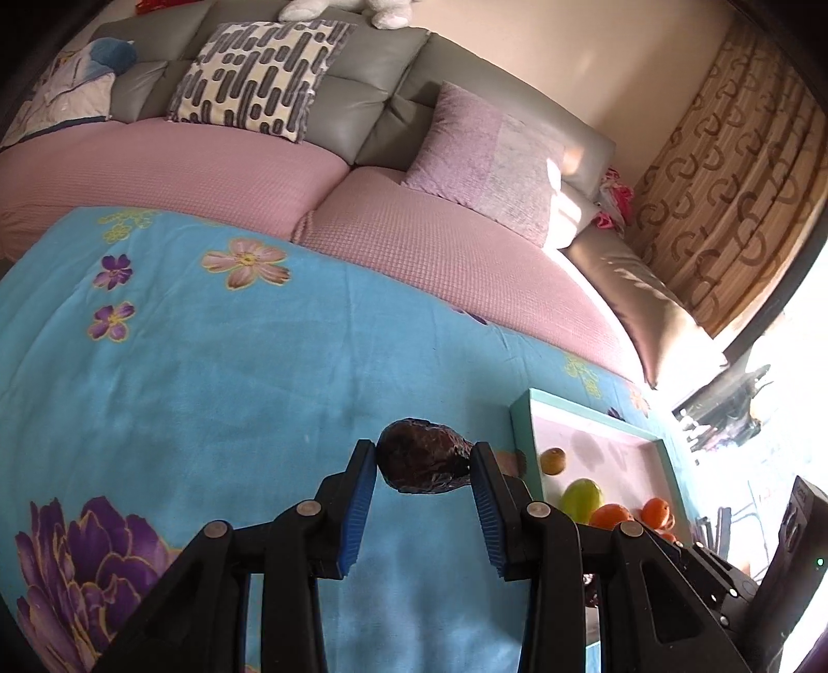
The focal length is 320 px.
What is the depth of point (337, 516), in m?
0.08
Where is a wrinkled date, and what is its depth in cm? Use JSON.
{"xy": [420, 456], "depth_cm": 11.4}
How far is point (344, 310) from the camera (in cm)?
27.8
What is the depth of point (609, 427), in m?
0.33
